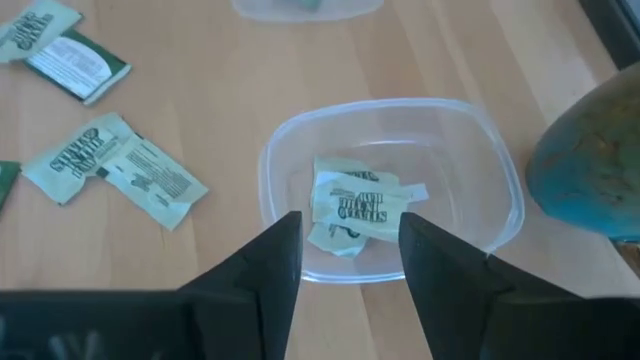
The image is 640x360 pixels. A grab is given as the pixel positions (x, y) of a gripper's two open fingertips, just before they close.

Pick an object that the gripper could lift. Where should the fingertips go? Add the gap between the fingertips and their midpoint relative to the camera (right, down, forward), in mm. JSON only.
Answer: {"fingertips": [[365, 99], [373, 141]], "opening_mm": 32, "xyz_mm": [33, -40, 222]}

